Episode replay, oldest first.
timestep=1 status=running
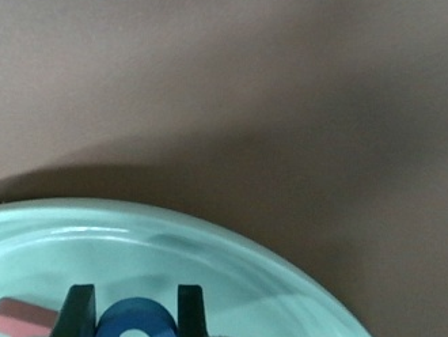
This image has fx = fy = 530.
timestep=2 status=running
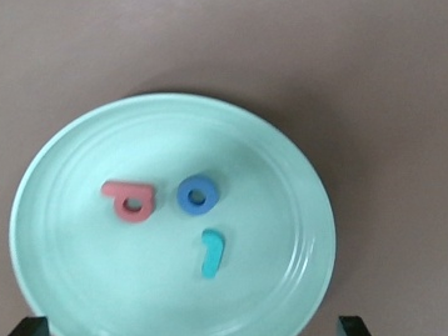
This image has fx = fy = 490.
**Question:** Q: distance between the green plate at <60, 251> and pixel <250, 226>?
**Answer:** roughly 123mm

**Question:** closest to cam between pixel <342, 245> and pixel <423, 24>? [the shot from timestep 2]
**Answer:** pixel <423, 24>

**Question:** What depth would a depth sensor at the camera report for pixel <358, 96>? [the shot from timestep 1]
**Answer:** roughly 151mm

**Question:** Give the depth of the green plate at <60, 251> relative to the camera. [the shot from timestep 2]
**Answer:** roughly 312mm

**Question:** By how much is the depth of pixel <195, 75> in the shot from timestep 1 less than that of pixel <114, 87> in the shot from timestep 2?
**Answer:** 145mm

